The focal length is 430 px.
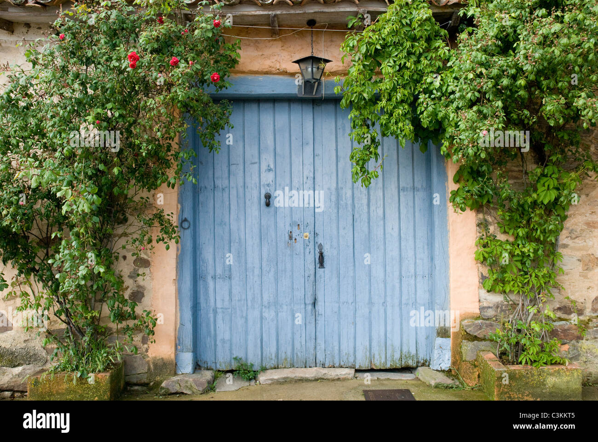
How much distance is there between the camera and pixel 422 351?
3.73 meters

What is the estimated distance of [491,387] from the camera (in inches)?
125

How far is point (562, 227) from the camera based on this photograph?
3373mm

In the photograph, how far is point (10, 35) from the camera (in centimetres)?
345

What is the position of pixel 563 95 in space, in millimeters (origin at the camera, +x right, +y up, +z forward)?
(1844, 871, 2996)

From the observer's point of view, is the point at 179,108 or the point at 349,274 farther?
the point at 349,274

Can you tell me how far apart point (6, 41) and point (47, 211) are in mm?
1497

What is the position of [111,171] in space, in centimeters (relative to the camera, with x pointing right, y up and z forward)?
(-138, 36, 316)

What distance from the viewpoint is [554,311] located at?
3.51 meters

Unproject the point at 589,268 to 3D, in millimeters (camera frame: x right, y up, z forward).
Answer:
(2381, -386, 3520)

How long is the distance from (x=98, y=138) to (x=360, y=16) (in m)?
2.20

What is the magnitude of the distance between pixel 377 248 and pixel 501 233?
1.01m

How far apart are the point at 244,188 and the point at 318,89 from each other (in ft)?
3.44

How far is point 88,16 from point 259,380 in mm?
3066

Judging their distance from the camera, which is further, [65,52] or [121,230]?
[121,230]

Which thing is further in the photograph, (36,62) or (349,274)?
(349,274)

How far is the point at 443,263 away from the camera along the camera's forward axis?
3.63 metres

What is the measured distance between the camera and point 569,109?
300cm

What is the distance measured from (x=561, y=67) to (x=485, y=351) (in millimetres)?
2161

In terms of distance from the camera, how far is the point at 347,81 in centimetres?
329

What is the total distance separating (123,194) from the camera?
341 cm
